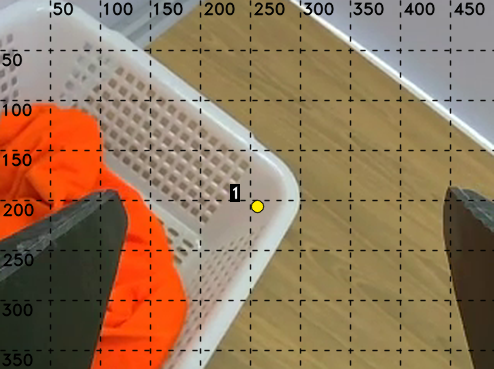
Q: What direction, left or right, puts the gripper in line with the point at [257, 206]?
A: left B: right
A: A
